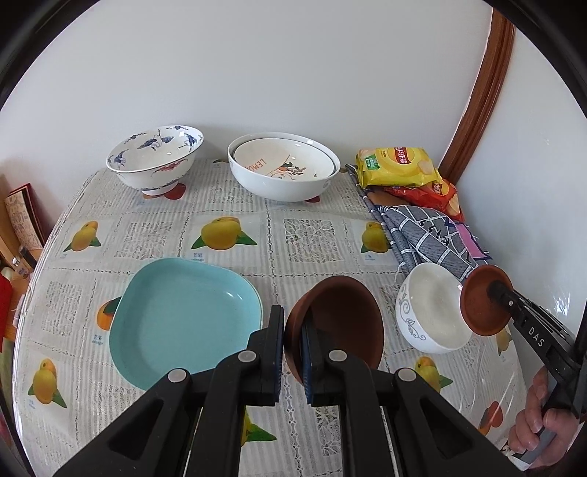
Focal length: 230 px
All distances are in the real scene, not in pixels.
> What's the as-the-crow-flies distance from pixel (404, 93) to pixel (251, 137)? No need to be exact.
The actual distance between pixel (404, 93) and pixel (251, 137) is close to 38 cm.
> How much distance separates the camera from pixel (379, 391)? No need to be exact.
The camera sees pixel (379, 391) at a depth of 6 cm.
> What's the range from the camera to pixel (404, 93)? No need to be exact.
Relative to the camera, pixel (404, 93) sits at a depth of 38 cm.
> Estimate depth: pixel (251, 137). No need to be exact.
Pixel (251, 137) has a depth from the camera of 39 cm.
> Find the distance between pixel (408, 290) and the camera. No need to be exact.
The depth of pixel (408, 290) is 23 cm.
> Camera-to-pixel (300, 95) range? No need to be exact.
The camera sees pixel (300, 95) at a depth of 38 cm.
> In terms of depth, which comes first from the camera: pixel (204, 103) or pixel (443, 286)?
Out of pixel (204, 103) and pixel (443, 286), closest to the camera is pixel (443, 286).
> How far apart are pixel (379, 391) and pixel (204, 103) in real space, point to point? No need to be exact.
The estimated distance from pixel (204, 103) to pixel (379, 391) is 50 cm.
